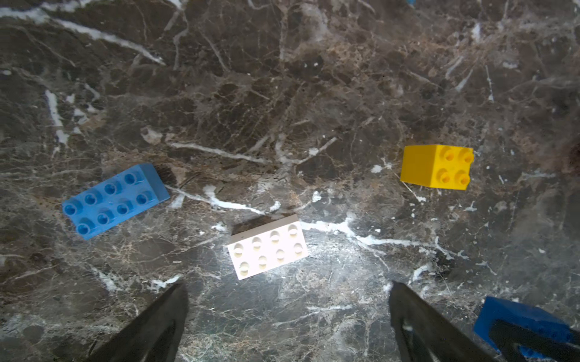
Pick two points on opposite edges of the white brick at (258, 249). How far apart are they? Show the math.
Real span ≈ 6.4 cm
Opposite edges: (231, 259), (303, 235)
Apparent span = √((303 - 231)² + (259 - 235)²) = 76 px
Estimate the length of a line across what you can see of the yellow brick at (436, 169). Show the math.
Real span ≈ 3.2 cm
Opposite edges: (435, 187), (439, 144)
Apparent span = √((439 - 435)² + (187 - 144)²) = 43 px
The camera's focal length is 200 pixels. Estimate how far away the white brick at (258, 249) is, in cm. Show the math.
Distance from the camera = focal length × real span / apparent span = 200 × 6.4 / 76 = 16.8 cm
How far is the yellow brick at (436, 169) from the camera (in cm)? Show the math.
Distance from the camera = focal length × real span / apparent span = 200 × 3.2 / 43 = 14.9 cm
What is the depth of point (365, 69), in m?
0.18
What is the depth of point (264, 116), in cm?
17.7
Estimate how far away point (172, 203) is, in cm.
17.9
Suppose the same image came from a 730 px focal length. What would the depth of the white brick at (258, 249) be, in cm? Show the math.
Distance from the camera = focal length × real span / apparent span = 730 × 6.4 / 76 = 61.5 cm
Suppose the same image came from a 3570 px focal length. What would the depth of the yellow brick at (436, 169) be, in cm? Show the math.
Distance from the camera = focal length × real span / apparent span = 3570 × 3.2 / 43 = 265.7 cm
